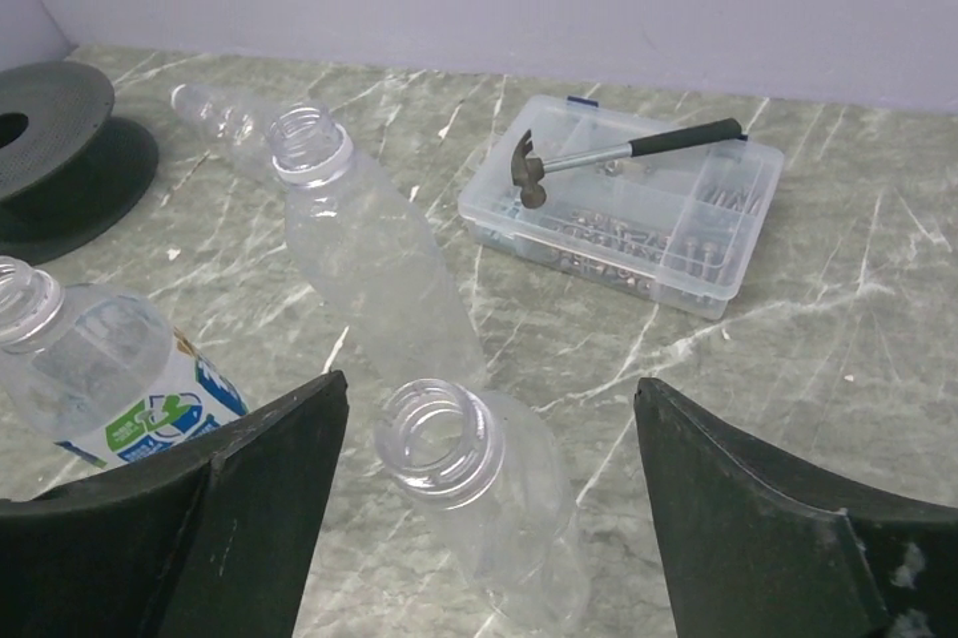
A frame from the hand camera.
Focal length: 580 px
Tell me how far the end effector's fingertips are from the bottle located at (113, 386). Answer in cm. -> 17.6 centimeters, roughly.
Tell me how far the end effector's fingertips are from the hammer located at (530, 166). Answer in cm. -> 28.8 centimeters, roughly.
